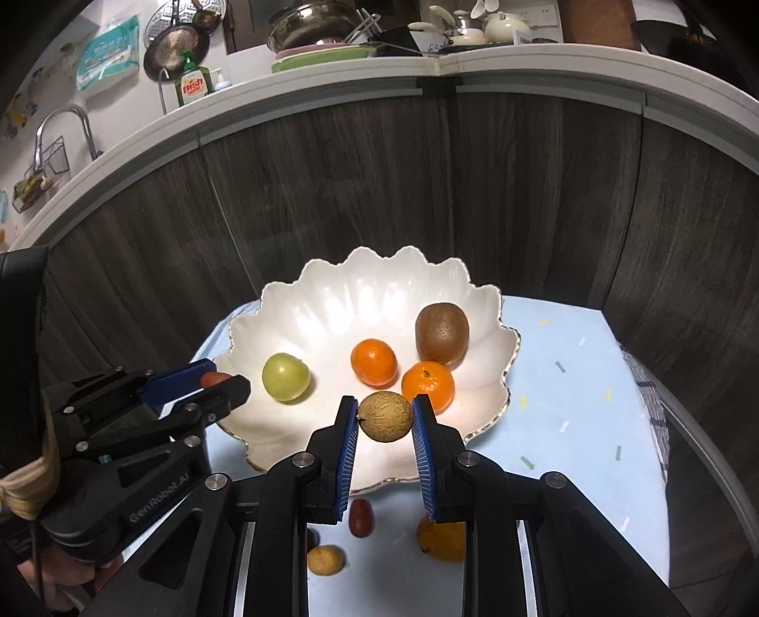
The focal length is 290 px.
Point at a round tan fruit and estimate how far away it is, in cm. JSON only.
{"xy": [384, 416], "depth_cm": 10.6}
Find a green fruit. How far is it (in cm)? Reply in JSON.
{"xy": [286, 376], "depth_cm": 25.8}
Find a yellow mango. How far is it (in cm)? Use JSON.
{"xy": [441, 539], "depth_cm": 15.3}
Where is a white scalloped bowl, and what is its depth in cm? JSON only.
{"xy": [380, 285], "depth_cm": 35.4}
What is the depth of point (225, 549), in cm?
4.4
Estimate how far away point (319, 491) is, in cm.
6.6
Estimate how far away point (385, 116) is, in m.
0.417
